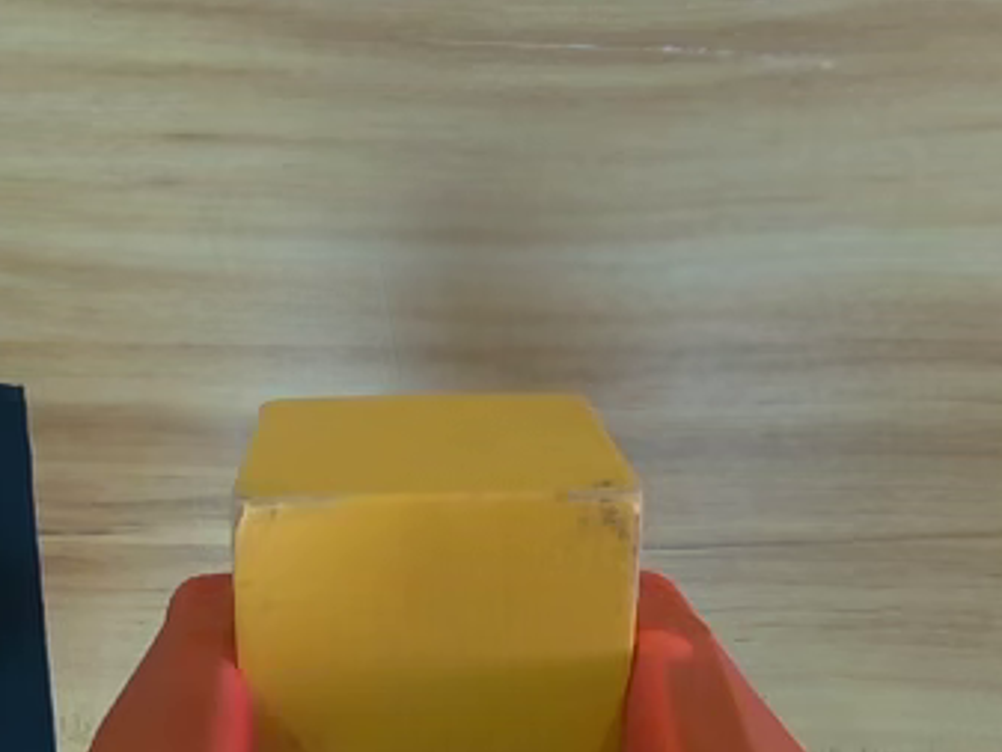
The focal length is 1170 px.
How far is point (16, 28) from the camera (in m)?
0.238
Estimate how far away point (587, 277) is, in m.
0.241
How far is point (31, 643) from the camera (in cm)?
27.9
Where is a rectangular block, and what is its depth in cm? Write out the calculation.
Pixel: (432, 548)
Opposite edges: (236, 625), (631, 625)
Span in the image = 631 - 236 = 395 px
Real span ≈ 4.1 cm
Depth = focal length · real span / span in the image = 1170 · 4.1 / 395 = 12.1 cm
